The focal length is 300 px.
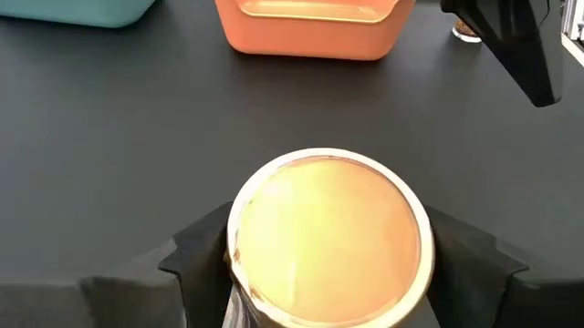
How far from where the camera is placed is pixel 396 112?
0.28 meters

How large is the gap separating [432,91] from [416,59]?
0.06m

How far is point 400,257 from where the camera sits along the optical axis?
0.09 meters

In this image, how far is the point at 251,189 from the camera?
0.305ft

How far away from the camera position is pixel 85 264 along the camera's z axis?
18.5 cm

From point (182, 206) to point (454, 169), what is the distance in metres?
0.22

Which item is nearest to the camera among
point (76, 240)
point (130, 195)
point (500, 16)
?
point (500, 16)

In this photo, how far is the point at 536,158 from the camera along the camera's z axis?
0.25 m

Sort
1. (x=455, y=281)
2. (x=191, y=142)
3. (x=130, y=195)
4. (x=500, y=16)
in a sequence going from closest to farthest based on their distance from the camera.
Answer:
(x=455, y=281) < (x=500, y=16) < (x=130, y=195) < (x=191, y=142)

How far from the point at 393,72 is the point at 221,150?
7.99 inches

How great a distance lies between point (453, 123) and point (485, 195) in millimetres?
78

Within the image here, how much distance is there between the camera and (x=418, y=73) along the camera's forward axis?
31.8cm

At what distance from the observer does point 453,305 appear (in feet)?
0.25

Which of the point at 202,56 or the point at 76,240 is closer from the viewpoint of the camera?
the point at 76,240

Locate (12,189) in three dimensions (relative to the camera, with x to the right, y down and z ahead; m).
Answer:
(-0.206, 0.016, 0.214)

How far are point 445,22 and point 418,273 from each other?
1.361ft

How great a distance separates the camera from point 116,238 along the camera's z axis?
7.72 inches

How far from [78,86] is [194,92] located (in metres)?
0.11

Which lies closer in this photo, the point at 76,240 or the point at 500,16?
the point at 500,16

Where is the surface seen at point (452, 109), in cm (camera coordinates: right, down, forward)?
(15.3, -5.6, 28.6)

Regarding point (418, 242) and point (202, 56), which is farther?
point (202, 56)

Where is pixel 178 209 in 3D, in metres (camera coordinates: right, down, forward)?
(-0.083, 0.030, 0.211)

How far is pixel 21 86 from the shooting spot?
0.28 meters
